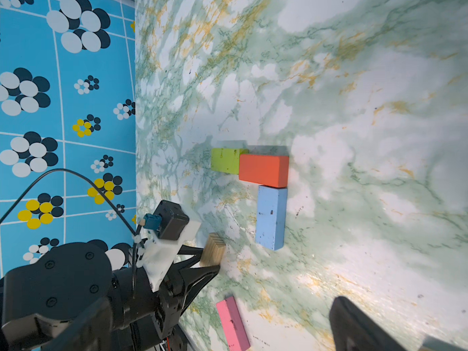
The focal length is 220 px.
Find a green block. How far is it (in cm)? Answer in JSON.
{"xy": [225, 160], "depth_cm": 27.5}
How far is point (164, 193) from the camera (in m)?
0.467
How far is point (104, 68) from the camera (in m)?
0.625
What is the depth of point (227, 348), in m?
0.308
